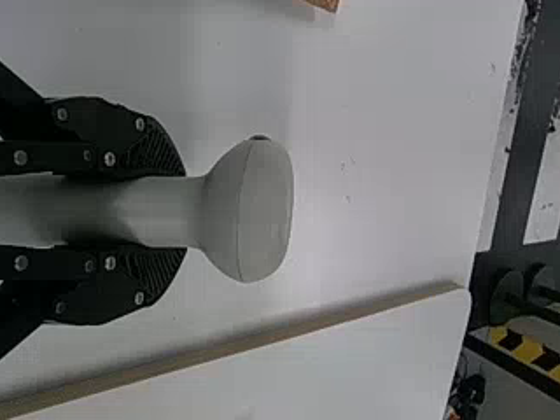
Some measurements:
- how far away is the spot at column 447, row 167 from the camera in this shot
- 39.2 cm.
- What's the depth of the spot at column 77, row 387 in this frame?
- 25.0 cm.
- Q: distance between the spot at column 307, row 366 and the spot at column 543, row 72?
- 204.4 cm.
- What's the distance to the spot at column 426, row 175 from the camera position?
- 37.8 cm.
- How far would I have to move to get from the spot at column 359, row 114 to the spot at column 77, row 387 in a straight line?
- 28.5 cm.
